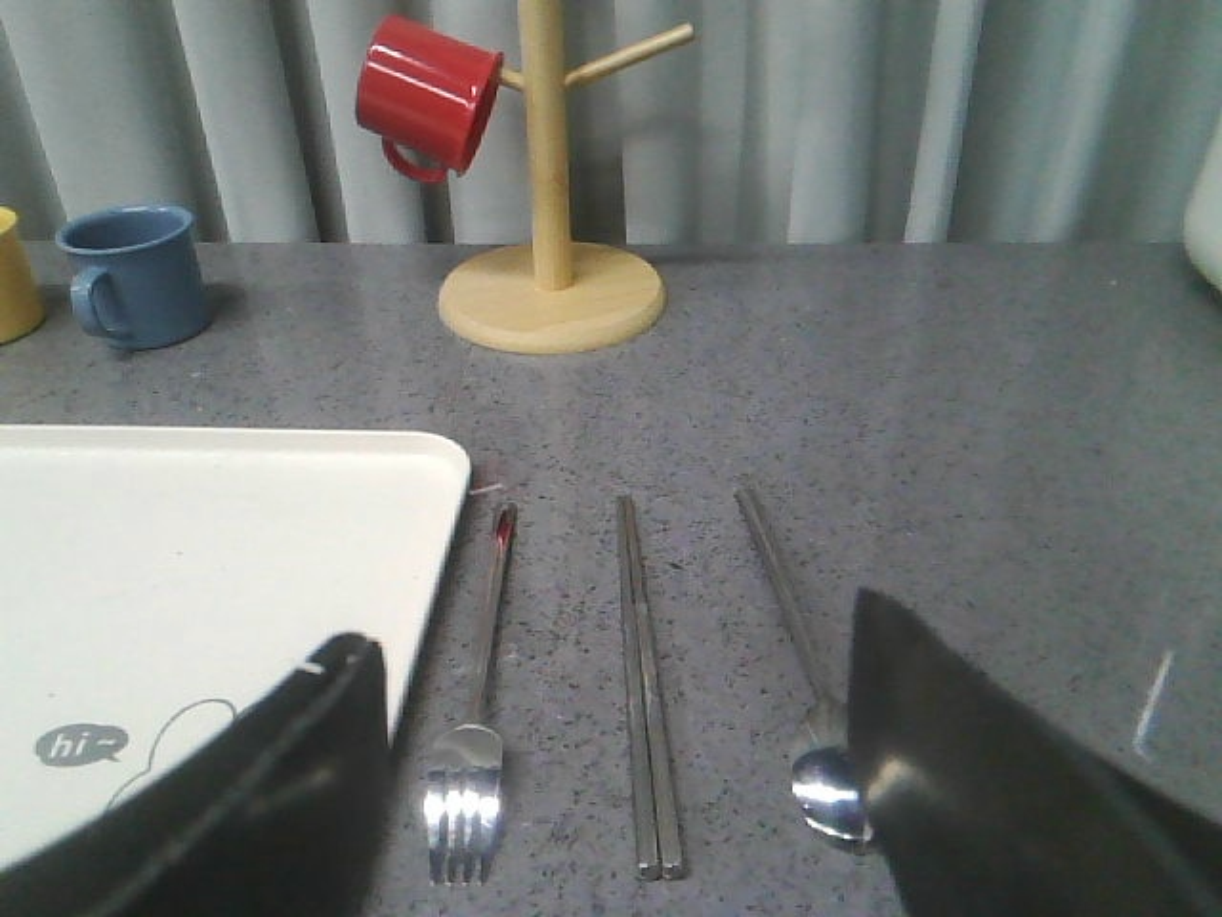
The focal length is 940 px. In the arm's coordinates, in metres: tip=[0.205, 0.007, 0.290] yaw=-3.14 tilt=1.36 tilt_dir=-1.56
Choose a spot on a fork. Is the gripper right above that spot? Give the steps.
Fork: at (464, 763)
Where the gripper would land: below the picture
Error right in the picture: about -0.064 m
Error up in the picture: about 0.125 m
Picture right, in the arm's axes = (cos(yaw), sin(yaw)) = (cos(-3.14), sin(-3.14)) = (-1.000, -0.002)
Picture up, in the arm's axes = (-sin(yaw), cos(yaw)) = (0.002, -1.000)
Move = error right * picture right + error up * picture up = -0.064 * (-1.000, -0.002) + 0.125 * (0.002, -1.000) = (0.064, -0.125) m
Target = tip + move = (0.205, 0.007) + (0.064, -0.125) = (0.269, -0.118) m
Length of the move = sqrt(0.064^2 + (-0.125)^2) = 0.140 m
Lined up (within 0.02 m)? 0.140 >= 0.02, so no
